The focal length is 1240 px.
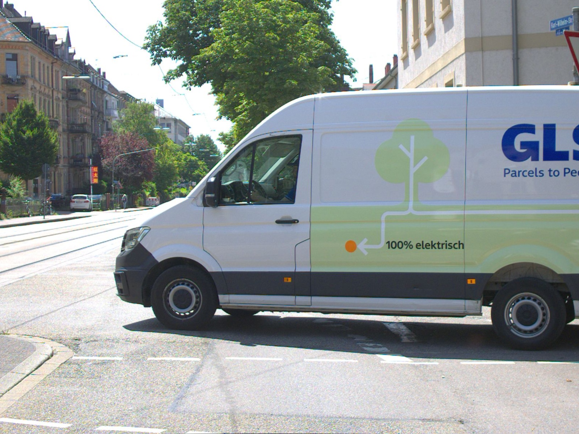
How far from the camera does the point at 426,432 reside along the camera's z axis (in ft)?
26.7

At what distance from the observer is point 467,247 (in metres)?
12.1

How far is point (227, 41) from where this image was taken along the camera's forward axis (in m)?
60.1

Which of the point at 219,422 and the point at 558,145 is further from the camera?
the point at 558,145

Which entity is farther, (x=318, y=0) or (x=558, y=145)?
(x=318, y=0)

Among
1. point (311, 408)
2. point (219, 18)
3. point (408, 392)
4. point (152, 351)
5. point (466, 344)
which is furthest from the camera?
point (219, 18)

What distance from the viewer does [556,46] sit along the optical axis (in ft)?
74.8

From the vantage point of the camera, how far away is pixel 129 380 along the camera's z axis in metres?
10.2

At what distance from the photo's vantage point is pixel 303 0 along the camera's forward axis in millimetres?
62945

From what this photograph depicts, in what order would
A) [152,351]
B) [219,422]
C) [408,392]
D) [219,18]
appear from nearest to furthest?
[219,422]
[408,392]
[152,351]
[219,18]

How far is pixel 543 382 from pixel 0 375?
4437mm

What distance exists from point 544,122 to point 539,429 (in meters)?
4.39

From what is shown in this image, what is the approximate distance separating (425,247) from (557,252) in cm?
128

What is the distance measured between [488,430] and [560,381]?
2153 millimetres

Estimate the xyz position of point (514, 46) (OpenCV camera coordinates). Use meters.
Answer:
(4.17, -3.13, 23.02)

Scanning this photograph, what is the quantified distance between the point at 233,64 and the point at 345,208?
4531 cm

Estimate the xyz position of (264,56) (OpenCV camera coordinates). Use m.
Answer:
(-1.06, -6.70, 52.15)

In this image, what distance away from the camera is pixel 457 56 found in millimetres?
25419

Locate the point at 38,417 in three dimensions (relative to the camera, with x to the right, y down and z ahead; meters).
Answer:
(-1.70, 1.36, 8.40)

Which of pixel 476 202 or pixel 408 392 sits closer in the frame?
pixel 408 392

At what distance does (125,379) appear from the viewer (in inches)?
401

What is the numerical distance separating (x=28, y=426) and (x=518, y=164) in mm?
5838

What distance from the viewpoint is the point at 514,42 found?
23.0 metres
